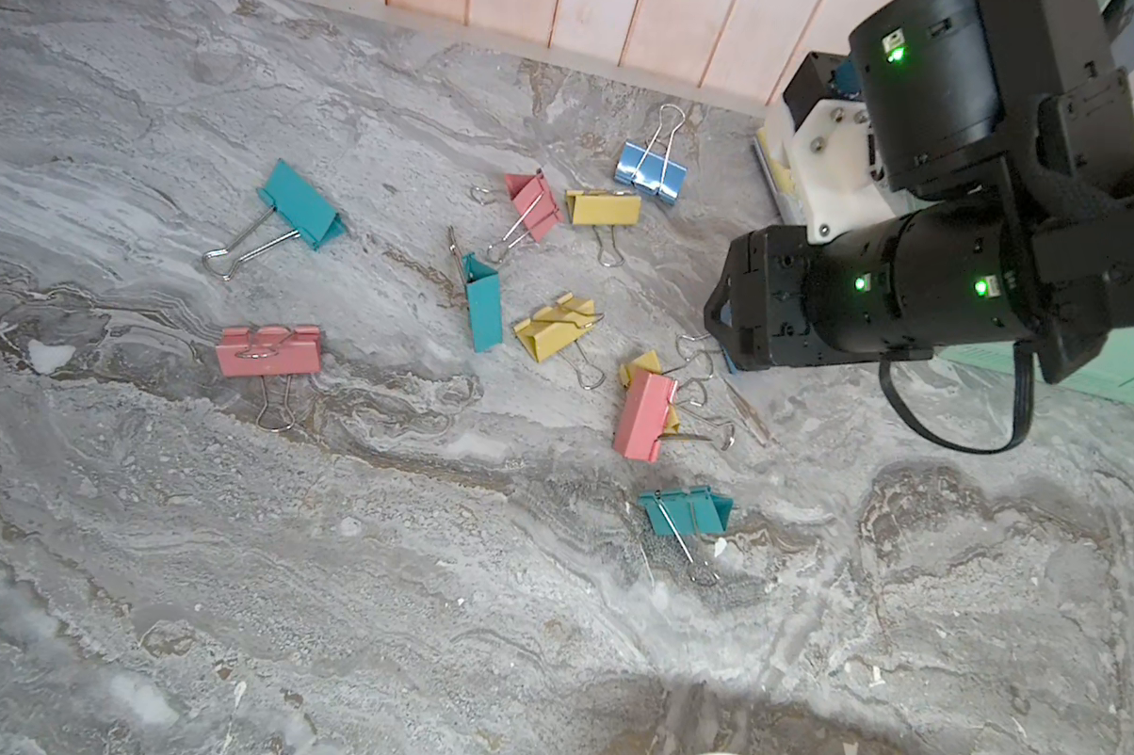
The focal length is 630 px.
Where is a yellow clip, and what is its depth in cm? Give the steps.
Location: (561, 324)
Edge pixels: (524, 346), (593, 301)
Span in pixels = sqrt((593 - 524)**2 + (346 - 301)**2) = 82 px
True span ~ 5.2 cm
Distance = focal length * true span / span in pixels = 630 * 5.2 / 82 = 40.0 cm
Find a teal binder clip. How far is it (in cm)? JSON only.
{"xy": [291, 198], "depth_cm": 39.6}
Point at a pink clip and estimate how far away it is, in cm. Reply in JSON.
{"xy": [272, 351], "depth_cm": 34.3}
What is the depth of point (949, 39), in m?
0.193
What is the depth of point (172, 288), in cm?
36.6
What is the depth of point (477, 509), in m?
0.361
